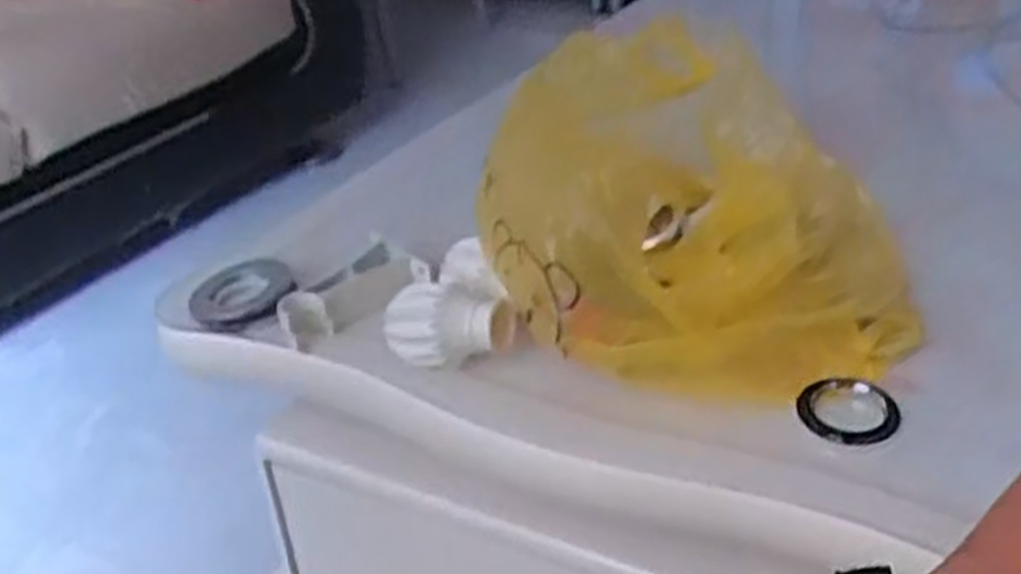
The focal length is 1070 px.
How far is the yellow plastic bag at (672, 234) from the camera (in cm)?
79.9
